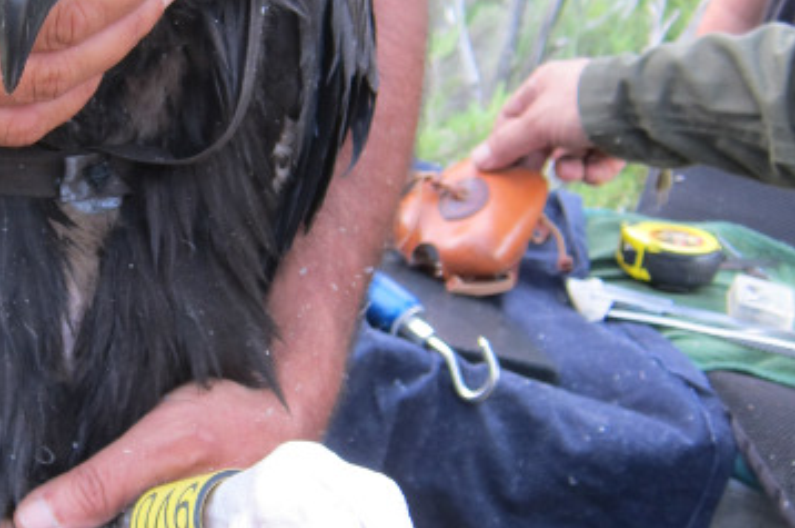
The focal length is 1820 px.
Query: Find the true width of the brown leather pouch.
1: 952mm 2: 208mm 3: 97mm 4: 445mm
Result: 3
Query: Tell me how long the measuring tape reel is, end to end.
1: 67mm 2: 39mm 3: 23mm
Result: 1
